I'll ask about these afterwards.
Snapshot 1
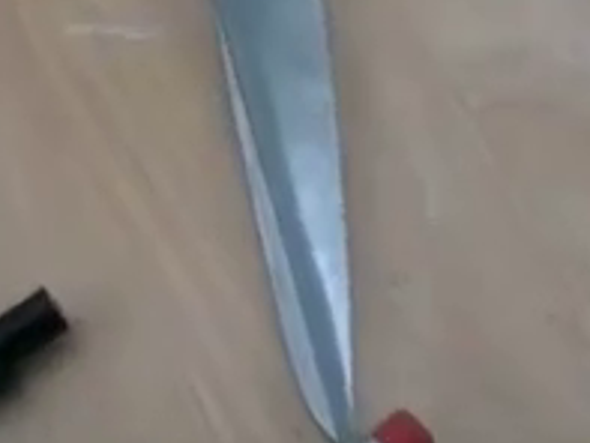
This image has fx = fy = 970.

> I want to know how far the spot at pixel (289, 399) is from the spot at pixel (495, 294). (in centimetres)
About 2.5 cm, straight-line.
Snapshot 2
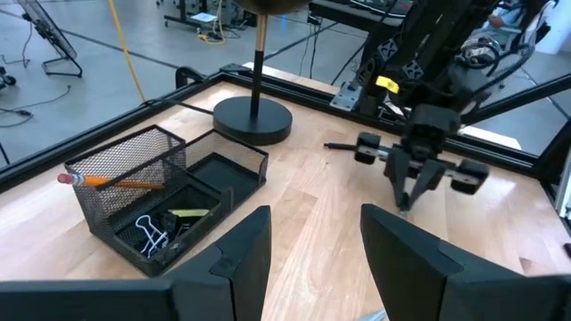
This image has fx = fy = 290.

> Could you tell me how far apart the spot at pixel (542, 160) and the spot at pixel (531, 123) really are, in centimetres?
I get 340.5 cm.
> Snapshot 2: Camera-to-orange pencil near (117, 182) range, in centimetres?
It's about 27.2 cm away.
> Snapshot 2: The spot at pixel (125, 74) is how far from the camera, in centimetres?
Depth: 275.0 cm.
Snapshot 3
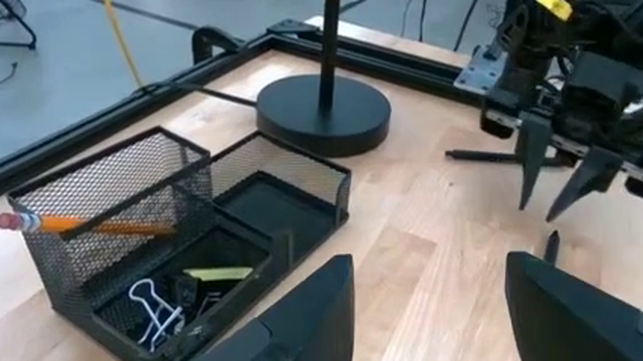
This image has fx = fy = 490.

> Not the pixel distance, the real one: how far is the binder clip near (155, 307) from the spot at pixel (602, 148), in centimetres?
Estimated: 37.4 cm.
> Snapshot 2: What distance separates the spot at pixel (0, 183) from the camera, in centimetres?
35.1 cm from the camera.
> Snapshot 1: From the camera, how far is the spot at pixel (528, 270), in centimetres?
Somewhere near 10.5 cm.
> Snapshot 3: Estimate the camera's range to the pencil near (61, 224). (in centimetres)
Close to 27.5 cm.
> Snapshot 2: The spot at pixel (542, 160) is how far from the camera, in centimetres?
55.0 cm from the camera.
